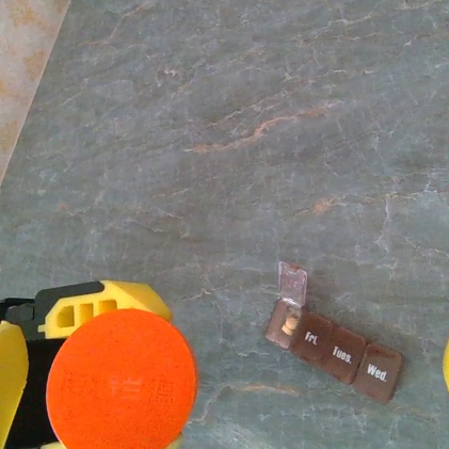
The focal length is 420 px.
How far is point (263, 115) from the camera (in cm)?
45.7
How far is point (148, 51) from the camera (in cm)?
58.1
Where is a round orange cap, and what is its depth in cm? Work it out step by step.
Pixel: (122, 379)
Edges: (48, 379), (196, 379)
Apparent size = 196 - 48 = 148 px
Actual size ≈ 5.0 cm
Depth = focal length * actual size / apparent size = 420 * 5.0 / 148 = 14.2 cm
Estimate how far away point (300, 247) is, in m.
0.399
